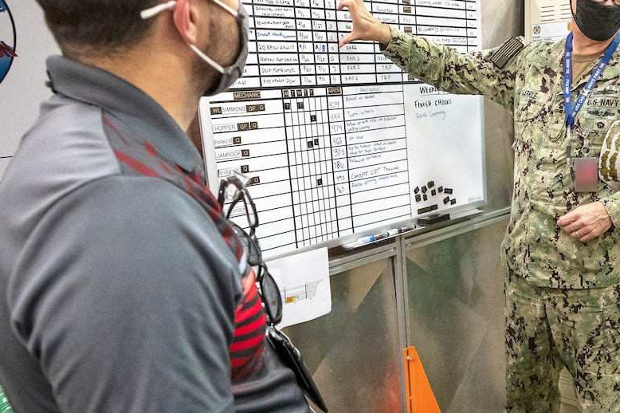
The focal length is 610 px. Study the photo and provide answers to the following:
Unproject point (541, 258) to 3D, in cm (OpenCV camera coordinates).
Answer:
(75, 17, 187)

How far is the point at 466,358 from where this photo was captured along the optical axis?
2545 mm

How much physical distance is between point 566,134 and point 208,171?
3.55 feet

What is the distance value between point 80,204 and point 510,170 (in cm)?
227

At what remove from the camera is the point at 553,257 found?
1844 millimetres

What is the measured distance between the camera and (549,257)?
185 cm

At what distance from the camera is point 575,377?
1875 mm

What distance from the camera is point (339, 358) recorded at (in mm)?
2074

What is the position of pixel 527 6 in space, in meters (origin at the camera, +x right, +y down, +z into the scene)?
(0.93, -0.85, 2.53)

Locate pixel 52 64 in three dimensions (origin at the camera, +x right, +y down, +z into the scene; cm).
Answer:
(-27, -15, 73)

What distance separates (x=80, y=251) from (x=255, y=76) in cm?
124

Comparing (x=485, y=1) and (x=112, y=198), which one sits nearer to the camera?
(x=112, y=198)

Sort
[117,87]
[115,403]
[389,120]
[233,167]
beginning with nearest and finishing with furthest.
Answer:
1. [115,403]
2. [117,87]
3. [233,167]
4. [389,120]

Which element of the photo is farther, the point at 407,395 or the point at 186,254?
the point at 407,395

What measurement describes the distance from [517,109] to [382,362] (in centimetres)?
102

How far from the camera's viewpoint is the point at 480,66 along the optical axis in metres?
2.07

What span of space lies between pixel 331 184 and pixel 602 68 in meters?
0.92

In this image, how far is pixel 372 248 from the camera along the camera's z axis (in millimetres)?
2102

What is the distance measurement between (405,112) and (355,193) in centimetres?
35

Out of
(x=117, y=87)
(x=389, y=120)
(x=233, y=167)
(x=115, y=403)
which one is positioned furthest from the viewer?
(x=389, y=120)

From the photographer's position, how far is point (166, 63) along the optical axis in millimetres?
759

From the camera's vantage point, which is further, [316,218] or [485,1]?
[485,1]

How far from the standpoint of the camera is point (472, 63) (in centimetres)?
205
